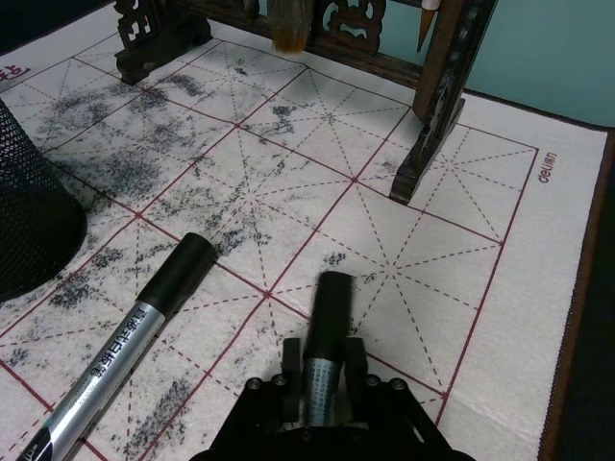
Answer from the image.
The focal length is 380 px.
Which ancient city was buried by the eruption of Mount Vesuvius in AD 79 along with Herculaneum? Pompeii was buried by that eruption.
depth check: the spot at pixel column 92, row 242 beyond the spot at pixel column 153, row 90? Answer yes or no. no
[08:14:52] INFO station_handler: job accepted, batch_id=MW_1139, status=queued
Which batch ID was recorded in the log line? The batch ID recorded was MW_1139.
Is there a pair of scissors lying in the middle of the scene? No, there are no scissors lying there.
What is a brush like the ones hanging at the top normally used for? It is normally used for writing calligraphy or painting.
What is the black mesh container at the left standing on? It is standing on a white sheet marked with a red grid.
how far away is the marker at column 327, row 311 from the camera in this shot 174 millimetres
